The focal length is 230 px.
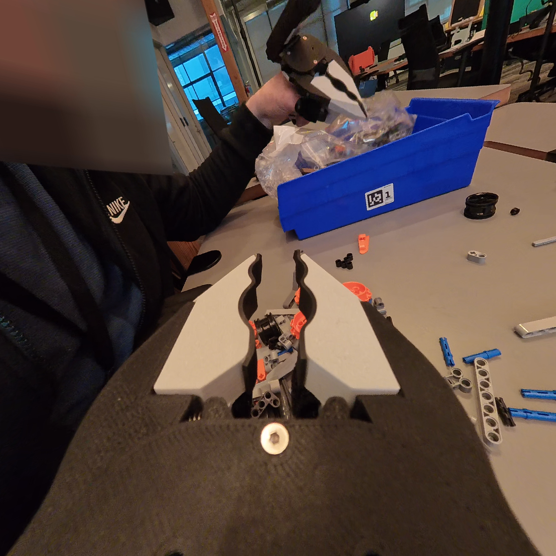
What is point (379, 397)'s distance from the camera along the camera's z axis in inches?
2.42

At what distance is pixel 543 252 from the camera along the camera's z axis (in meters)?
0.22

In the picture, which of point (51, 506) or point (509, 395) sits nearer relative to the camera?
point (51, 506)

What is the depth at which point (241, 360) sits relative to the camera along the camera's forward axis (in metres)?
0.07

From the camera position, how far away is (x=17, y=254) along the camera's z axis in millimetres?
206

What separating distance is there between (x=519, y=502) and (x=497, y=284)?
164 millimetres

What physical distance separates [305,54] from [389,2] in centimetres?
724.8

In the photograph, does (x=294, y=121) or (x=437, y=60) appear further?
(x=437, y=60)

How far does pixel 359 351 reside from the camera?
0.07 m

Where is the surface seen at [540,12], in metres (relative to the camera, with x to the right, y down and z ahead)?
(1.585, -1.601, 1.408)

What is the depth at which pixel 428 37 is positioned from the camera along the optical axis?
5.641 ft

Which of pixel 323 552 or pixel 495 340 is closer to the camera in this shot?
pixel 323 552

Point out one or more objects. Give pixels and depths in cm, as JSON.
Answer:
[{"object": "bin", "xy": [391, 180], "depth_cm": 33.0}, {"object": "black wheel", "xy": [480, 205], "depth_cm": 27.4}, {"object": "grey table", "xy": [406, 285], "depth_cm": 24.9}, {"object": "grey holed beam", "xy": [487, 400], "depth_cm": 14.9}, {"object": "bag", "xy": [373, 123], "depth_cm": 36.0}]

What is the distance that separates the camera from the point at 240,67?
4491mm

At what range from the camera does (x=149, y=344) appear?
75 millimetres

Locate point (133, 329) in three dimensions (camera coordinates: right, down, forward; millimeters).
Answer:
(-185, 66, 300)

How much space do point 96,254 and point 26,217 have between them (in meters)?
0.07

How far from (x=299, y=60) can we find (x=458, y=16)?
2977 mm
